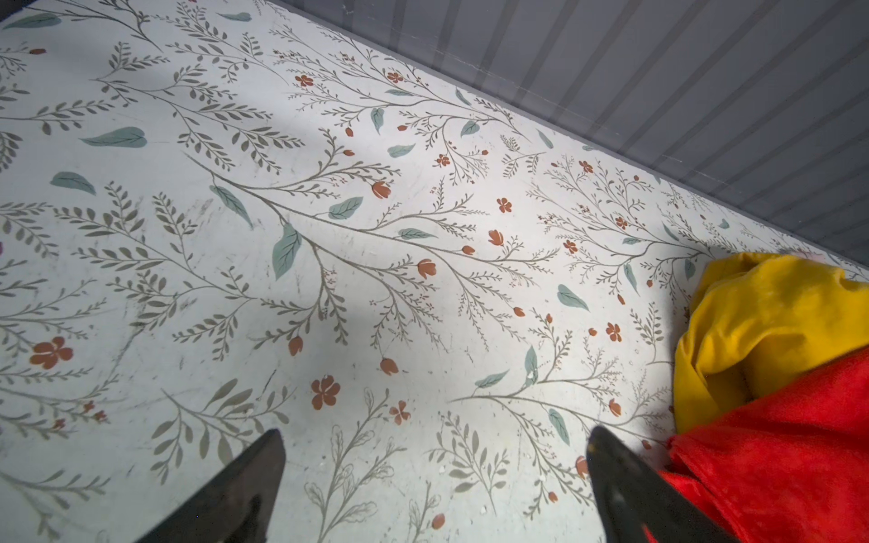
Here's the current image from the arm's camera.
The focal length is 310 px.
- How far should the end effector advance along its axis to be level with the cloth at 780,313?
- approx. 12.1 centimetres
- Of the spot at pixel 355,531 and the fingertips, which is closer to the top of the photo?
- the fingertips
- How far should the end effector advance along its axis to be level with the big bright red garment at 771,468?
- approx. 5.3 centimetres
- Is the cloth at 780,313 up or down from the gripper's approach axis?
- down
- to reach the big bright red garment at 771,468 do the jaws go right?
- yes
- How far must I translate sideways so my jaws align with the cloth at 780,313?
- 25.4 centimetres to the right
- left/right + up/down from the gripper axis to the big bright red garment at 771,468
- 21.0 centimetres to the right and 9.9 centimetres down
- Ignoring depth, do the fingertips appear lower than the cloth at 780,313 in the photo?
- yes
